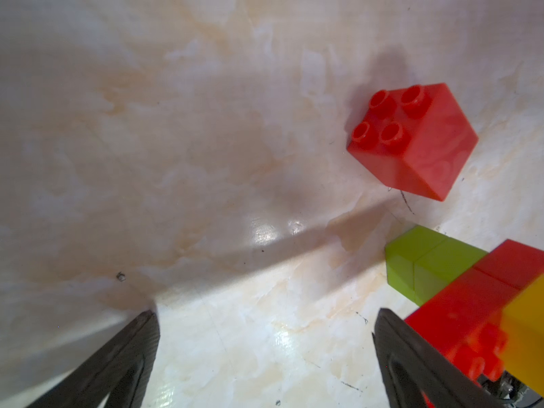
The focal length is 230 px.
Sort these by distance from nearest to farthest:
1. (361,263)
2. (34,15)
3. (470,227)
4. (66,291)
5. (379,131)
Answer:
(34,15) < (66,291) < (379,131) < (361,263) < (470,227)

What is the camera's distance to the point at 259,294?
0.12 metres

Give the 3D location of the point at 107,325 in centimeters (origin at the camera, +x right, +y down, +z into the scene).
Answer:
(-6.6, 4.6, 9.1)

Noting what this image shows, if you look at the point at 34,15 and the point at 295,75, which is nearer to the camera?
the point at 34,15

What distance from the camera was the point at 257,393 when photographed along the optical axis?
0.454 feet

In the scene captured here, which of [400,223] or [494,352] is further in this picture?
[400,223]

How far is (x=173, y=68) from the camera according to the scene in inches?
3.01

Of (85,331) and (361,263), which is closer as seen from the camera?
(85,331)

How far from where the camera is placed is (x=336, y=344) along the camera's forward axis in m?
0.16

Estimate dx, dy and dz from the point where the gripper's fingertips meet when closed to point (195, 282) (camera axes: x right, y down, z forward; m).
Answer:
(-0.030, -0.014, 0.005)

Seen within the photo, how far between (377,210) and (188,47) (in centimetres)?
12.4

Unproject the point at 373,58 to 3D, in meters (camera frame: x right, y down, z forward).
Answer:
(0.049, -0.066, 0.110)

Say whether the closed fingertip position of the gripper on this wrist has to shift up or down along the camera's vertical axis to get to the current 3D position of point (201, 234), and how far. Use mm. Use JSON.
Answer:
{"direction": "up", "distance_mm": 35}

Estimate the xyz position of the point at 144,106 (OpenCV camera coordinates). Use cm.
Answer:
(-4.4, -3.2, 7.6)

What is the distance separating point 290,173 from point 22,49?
9.6 cm

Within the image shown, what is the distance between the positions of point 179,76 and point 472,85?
175 mm

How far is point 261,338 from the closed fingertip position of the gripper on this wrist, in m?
0.04

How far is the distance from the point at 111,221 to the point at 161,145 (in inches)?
1.24

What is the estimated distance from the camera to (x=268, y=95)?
9.3cm

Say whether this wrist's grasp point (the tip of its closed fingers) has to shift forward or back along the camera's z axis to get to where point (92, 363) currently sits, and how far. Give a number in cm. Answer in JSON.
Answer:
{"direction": "back", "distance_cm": 3.0}

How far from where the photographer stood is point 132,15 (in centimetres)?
6.8

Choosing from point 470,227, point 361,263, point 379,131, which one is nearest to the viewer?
point 379,131

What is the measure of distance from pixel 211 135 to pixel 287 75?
0.130 ft

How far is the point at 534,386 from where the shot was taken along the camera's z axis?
0.10 m

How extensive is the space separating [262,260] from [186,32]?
93 millimetres

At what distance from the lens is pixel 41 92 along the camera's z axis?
0.210 ft

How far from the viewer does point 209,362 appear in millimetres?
117
